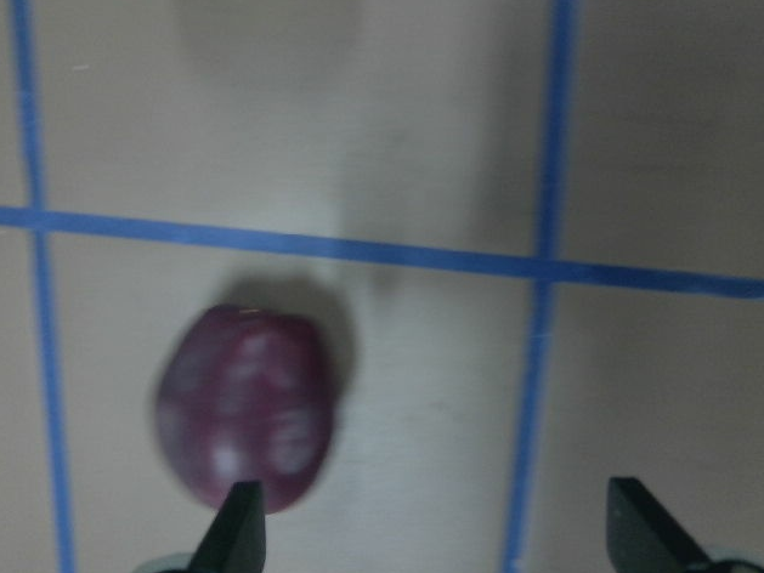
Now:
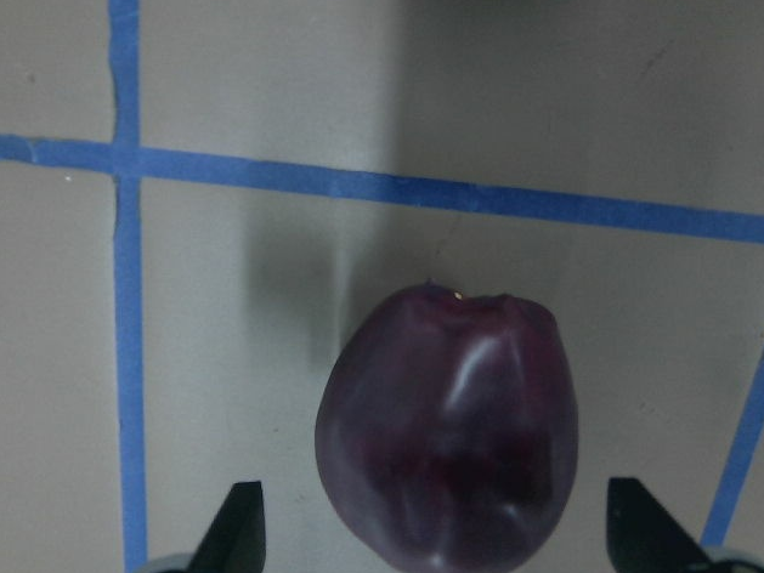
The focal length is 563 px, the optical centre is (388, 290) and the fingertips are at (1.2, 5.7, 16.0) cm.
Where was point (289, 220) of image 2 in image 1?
[154, 260]
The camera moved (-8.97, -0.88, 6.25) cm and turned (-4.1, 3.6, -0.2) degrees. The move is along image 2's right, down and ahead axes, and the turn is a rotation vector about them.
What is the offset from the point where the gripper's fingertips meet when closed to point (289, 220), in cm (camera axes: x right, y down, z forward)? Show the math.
In image 1: (154, 260)
Lens distortion: small
With the camera's turn undone = (154, 260) rotated by (4.1, -3.6, 0.2) degrees = (110, 217)
Shift in x = 110 − 289 = -179 px
Pixels from centre = 110 − 388 = -278 px
Depth = (focal length × move right − pixels from centre × move ahead) ÷ shift = (563 × (-8.97) − (-278) × 6.25) ÷ (-179) = (-5050.11 − (-1737.5)) ÷ (-179) = -3312.61 ÷ (-179) = 18.5 cm
Right of the camera = (x − centre x) × depth ÷ focal length = (289 − 388) × 18.5 ÷ 563 = -3.3 cm
Down from the camera = (y − centre y) × depth ÷ focal length = (220 − 290) × 18.5 ÷ 563 = -2.3 cm
From the fingertips = (right, down, depth) − fingertips = (-3.3, -2.3, 18.5) − (1.2, 5.7, 16.0) = (-4.5, -8.0, 2.5) cm
Between the fingers? no
